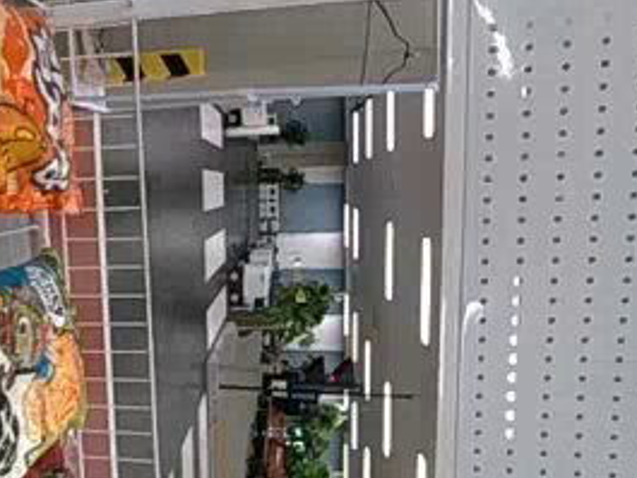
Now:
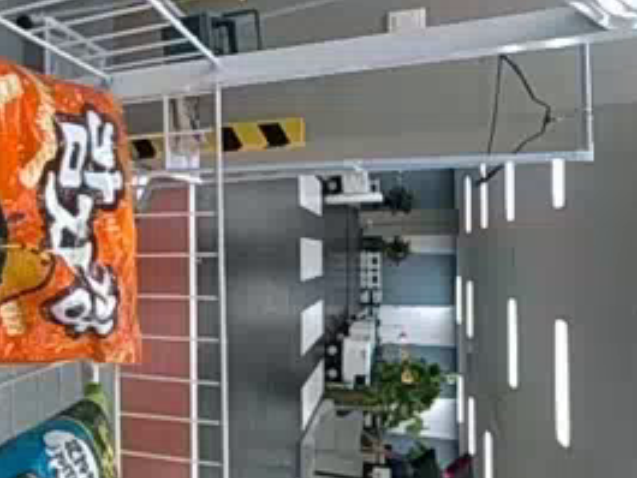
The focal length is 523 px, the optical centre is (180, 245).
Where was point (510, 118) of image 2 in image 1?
[378, 53]
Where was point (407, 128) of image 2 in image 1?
[294, 60]
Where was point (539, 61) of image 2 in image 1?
[405, 1]
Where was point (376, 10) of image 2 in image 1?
out of view
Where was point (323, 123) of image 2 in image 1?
[220, 54]
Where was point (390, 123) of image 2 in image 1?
[280, 55]
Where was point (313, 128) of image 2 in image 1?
[211, 59]
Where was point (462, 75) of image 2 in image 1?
[342, 12]
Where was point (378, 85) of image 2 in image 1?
[269, 18]
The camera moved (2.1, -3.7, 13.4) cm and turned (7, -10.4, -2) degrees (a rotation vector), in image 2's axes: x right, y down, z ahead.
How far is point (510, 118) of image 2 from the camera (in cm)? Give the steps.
Same point in image 1: (378, 53)
Lens distortion: small
Without the rotation = (378, 53) rotated by (-7, 10.4, 2) degrees = (492, 118)
Parallax in x = 492 − 510 = -18 px
Pixels from centre = 492 − 180 = 312 px
Depth = (focal length × move right − pixels from centre × move ahead) ÷ parallax = (523 × 2.1 − 312 × 13.4) ÷ (-18) = (1098.3 − 4180.8) ÷ (-18) = -3082.5 ÷ (-18) = 171.2 cm
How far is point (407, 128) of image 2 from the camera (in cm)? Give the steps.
Same point in image 1: (294, 60)
Lens distortion: small
Without the rotation = (294, 60) rotated by (-7, 10.4, 2) degrees = (398, 127)
Parallax in x = 398 − 407 = -9 px, too small to triangulate
Depth by eye ≈ 183.1 cm
